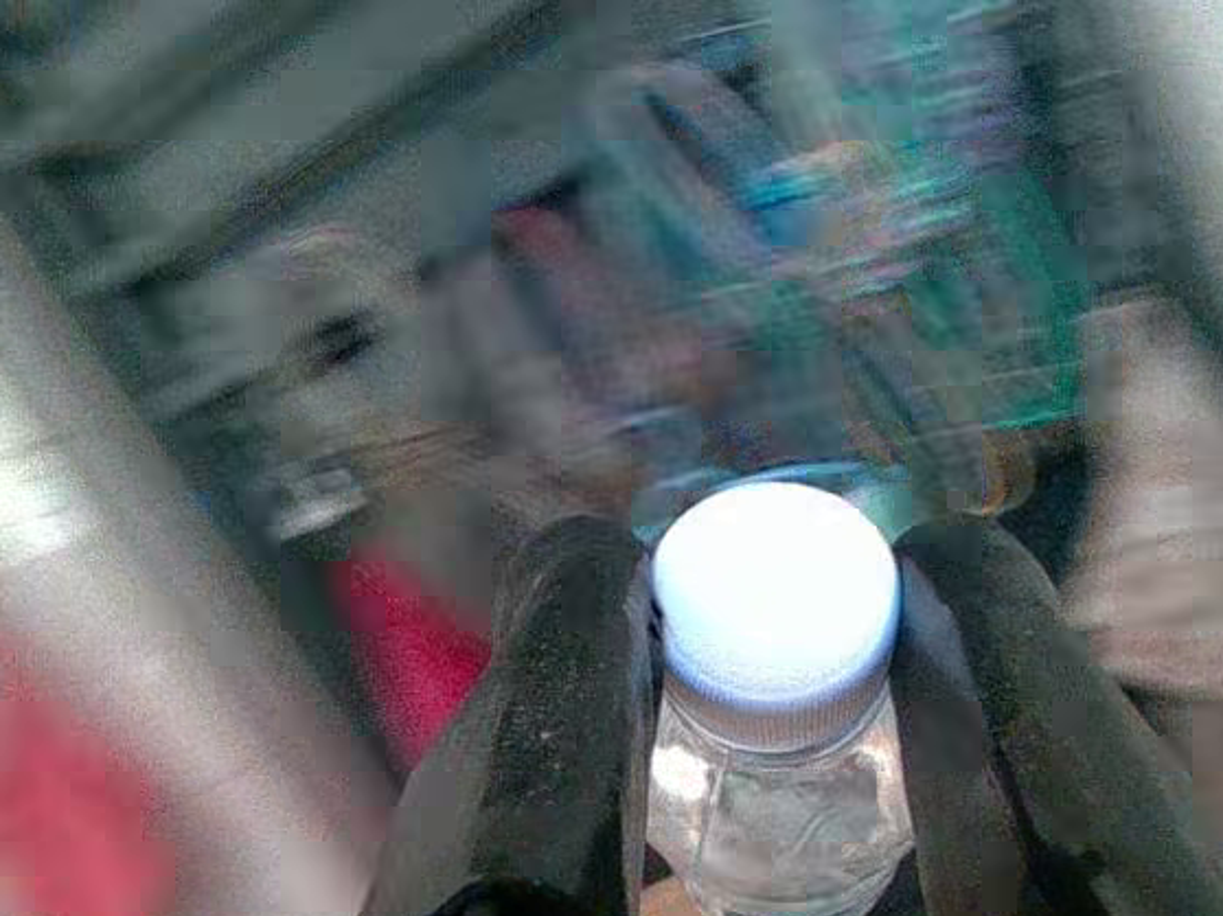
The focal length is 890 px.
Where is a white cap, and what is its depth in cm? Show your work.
Pixel: (776, 592)
Opposite edges: (775, 483), (775, 750)
Size in the image = 750 - 483 = 267 px
True size: about 2.9 cm
Distance = focal length * true size / size in the image = 890 * 2.9 / 267 = 9.7 cm
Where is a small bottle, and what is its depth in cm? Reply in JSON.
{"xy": [776, 800], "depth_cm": 10.9}
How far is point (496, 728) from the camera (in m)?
0.063
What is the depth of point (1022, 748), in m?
0.063
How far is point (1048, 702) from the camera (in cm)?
6.6
